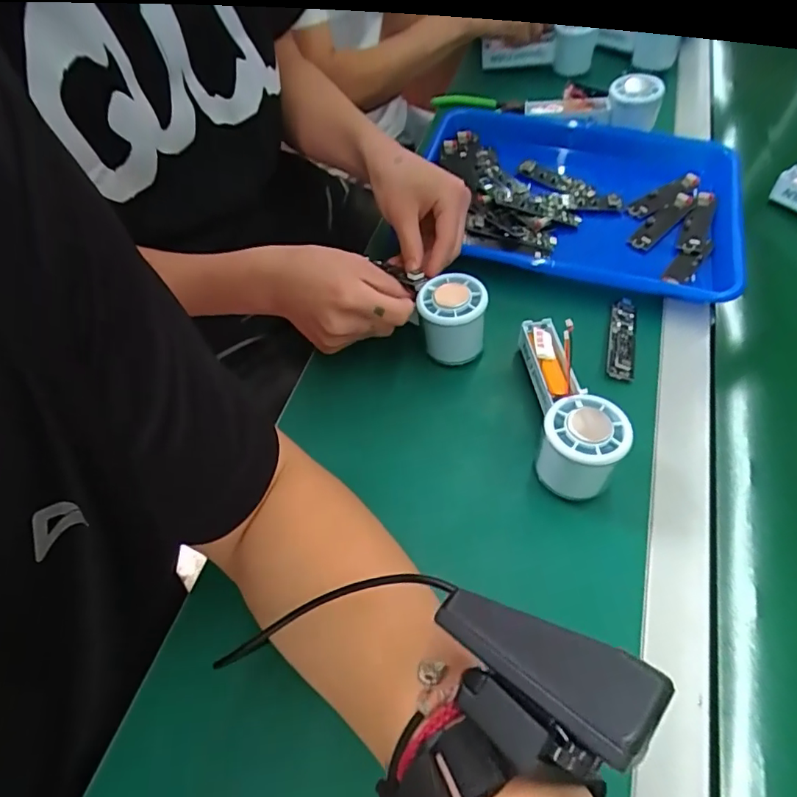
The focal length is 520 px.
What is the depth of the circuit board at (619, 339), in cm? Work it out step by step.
Edges: (624, 297), (619, 381)
Physical size ≈ 7.6 cm
Size in the image = √((624 - 619)² + (381 - 297)²) = 84 px
Depth = focal length · physical size / size in the image = 520 · 7.6 / 84 = 47.0 cm
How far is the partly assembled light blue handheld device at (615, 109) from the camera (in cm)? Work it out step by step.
Edges: (525, 102), (656, 120)
Physical size ≈ 15.8 cm
Size in the image = √((656 - 525)² + (120 - 102)²) = 132 px
Depth = focal length · physical size / size in the image = 520 · 15.8 / 132 = 62.2 cm
